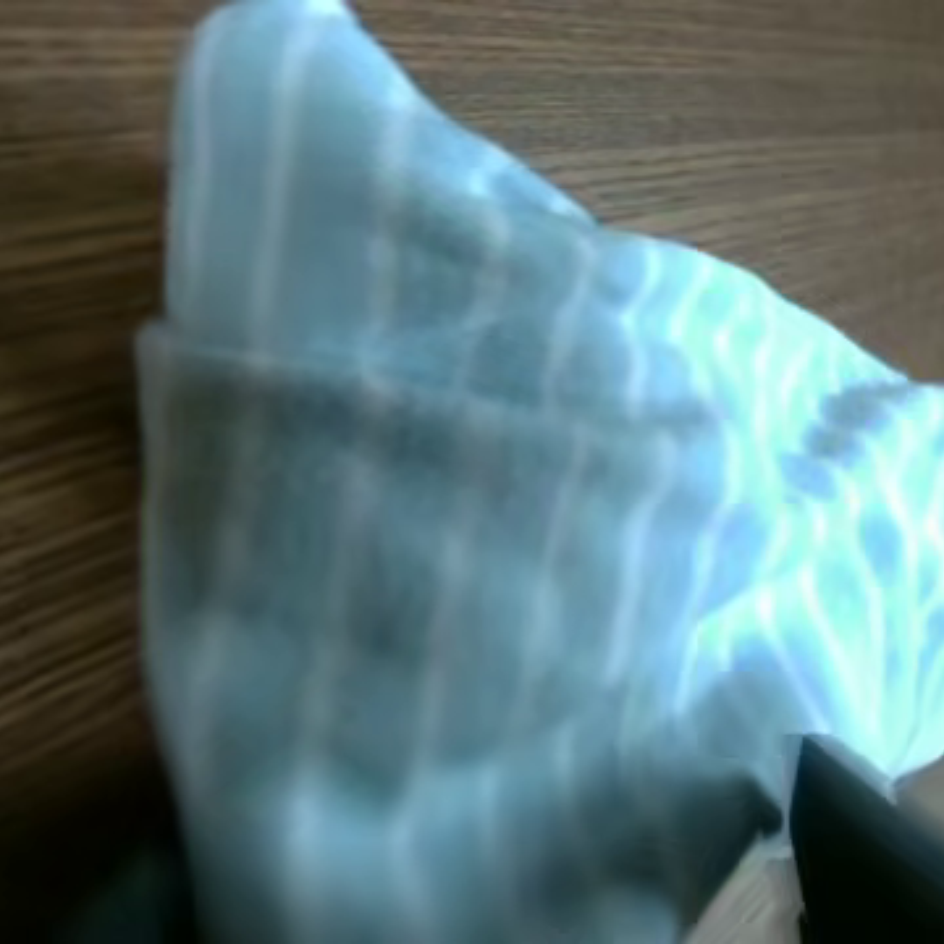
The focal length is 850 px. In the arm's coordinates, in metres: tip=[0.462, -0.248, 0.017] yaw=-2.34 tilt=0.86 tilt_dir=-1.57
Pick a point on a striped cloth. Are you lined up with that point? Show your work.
Striped cloth: at (586, 538)
Going straight down, the gripper lands at: (504, 769)
Gap right in the image ≈ 0.012 m
Gap up in the image ≈ 0.026 m
Image right, in the arm's axes = (cos(yaw), sin(yaw)) = (cos(-2.34), sin(-2.34)) = (-0.696, -0.718)
Image up, in the arm's axes = (-sin(yaw), cos(yaw)) = (0.718, -0.696)
Move = gap right * image right + gap up * image up = 0.012 * (-0.696, -0.718) + 0.026 * (0.718, -0.696) = (0.010, -0.027) m
New position = tip + move = (0.462, -0.248) + (0.010, -0.027) = (0.472, -0.275) m
Length of the move = sqrt(0.010^2 + (-0.027)^2) = 0.029 m
Lined up (within 0.02 m)? 0.029 >= 0.02, so no
